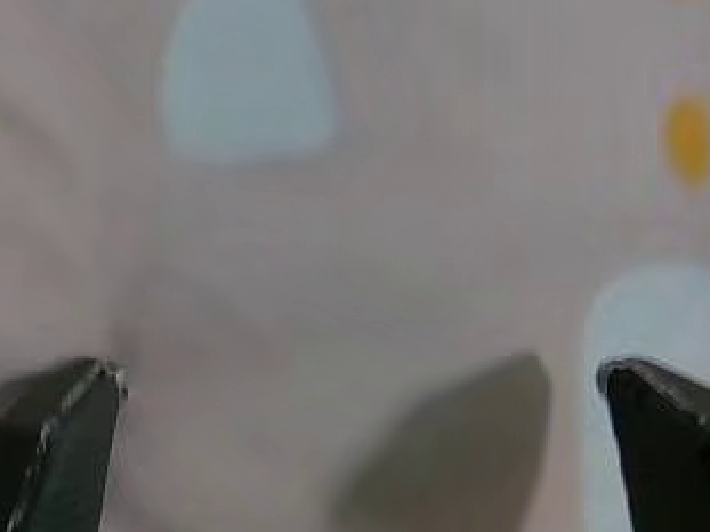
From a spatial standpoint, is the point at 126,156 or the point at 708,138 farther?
the point at 708,138

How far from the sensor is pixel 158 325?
0.356ft

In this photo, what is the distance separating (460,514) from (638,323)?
0.131 feet

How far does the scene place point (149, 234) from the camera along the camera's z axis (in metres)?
0.107

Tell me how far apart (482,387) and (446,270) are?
17 mm

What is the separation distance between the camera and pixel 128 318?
107mm

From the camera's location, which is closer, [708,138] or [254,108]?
[254,108]

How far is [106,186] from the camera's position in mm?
103

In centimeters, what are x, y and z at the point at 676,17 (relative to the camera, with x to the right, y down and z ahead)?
(5.1, -4.0, 15.1)

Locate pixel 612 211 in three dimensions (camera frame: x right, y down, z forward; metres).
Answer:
(0.038, -0.008, 0.142)

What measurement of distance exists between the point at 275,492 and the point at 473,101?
58 mm

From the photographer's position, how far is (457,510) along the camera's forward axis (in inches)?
5.05

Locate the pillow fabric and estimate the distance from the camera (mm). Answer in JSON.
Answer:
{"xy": [316, 65], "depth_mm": 113}

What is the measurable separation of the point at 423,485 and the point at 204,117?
0.057m

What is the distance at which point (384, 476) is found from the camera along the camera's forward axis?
0.124 m

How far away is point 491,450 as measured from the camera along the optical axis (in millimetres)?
130

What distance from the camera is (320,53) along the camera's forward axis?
11.3 centimetres
